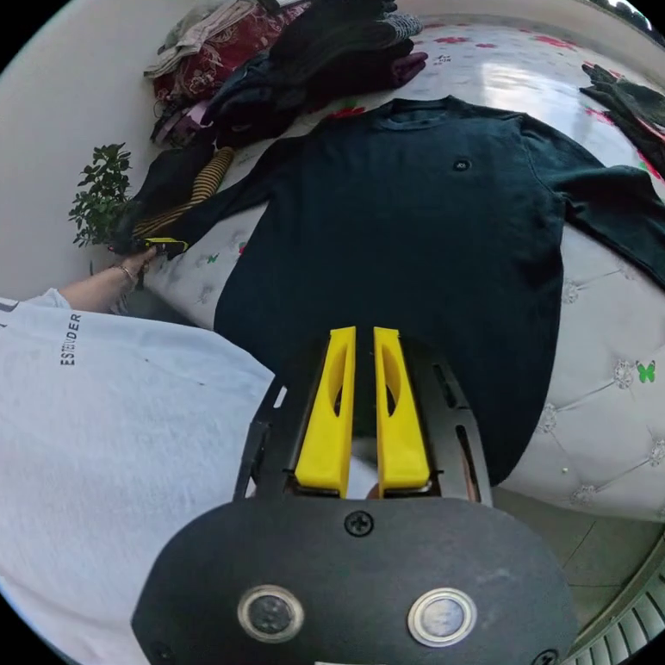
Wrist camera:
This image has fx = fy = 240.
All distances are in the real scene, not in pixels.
* **dist the point at x=328, y=245 to the point at x=317, y=289:** 3.6 in
* **the point at x=494, y=219 observed depth:** 11.8 in
* **the point at x=378, y=215 depth beyond the point at x=298, y=546:** 14.1 in
* **camera-to-point at x=317, y=289 distance:** 16.4 in
* **the point at x=273, y=299 observed depth:** 17.9 in
* **the point at x=328, y=245 depth (from camera):** 16.9 in
* **depth to the point at x=285, y=187:** 21.1 in
* **3D distance between the point at x=285, y=187 and the point at x=494, y=219:** 18.8 in
